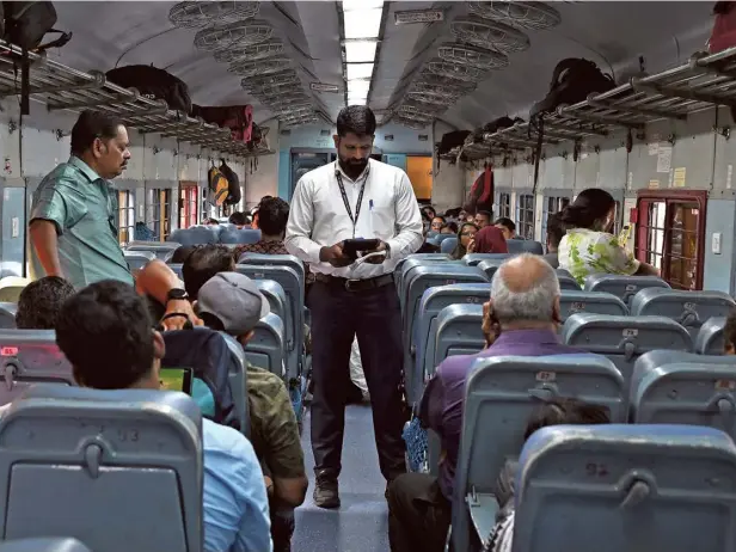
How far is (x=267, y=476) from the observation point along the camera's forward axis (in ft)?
10.7

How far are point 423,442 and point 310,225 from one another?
1341 millimetres

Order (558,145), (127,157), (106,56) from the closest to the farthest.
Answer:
(127,157) → (106,56) → (558,145)

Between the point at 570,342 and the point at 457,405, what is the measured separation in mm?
1110

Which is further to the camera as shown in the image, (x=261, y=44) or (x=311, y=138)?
(x=311, y=138)

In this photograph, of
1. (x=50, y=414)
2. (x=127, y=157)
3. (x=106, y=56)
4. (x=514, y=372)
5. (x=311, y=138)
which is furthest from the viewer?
(x=311, y=138)

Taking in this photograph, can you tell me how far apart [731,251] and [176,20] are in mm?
5788

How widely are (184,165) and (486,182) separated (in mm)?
6859

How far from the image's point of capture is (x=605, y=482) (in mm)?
2199

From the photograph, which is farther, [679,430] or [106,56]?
[106,56]

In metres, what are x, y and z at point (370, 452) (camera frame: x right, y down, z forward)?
(0.02, 1.17, 6.38)

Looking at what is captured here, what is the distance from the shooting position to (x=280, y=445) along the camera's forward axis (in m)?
3.25

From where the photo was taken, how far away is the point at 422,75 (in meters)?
15.9

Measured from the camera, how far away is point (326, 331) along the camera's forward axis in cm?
501

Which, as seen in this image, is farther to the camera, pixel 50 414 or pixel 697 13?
pixel 697 13

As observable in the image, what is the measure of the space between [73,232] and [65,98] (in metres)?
5.69

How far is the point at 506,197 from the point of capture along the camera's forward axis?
2237 centimetres

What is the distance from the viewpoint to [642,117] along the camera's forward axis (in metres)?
11.2

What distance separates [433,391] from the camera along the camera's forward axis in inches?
137

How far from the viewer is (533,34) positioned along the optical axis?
37.2 ft

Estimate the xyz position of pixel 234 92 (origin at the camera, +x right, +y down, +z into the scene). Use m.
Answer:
(-2.79, -3.85, 20.05)

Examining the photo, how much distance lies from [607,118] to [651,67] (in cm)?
74

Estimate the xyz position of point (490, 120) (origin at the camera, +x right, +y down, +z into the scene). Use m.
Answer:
(2.66, -3.40, 21.19)
